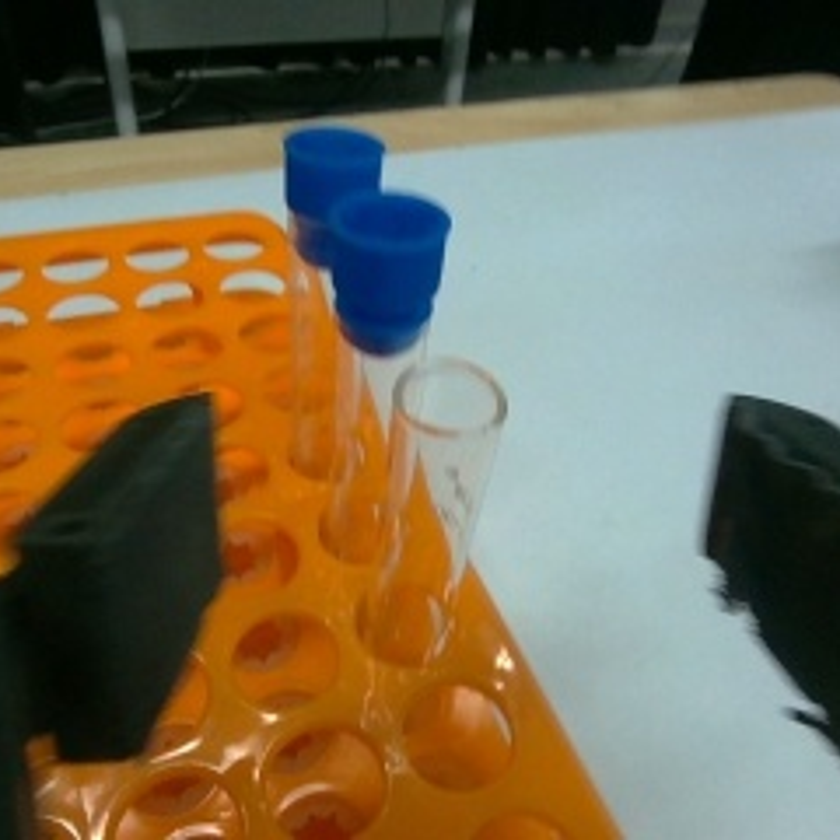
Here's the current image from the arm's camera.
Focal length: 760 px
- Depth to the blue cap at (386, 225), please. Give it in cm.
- approx. 10.8 cm
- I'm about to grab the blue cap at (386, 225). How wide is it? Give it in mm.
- approx. 14 mm
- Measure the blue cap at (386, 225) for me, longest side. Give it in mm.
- approx. 22 mm
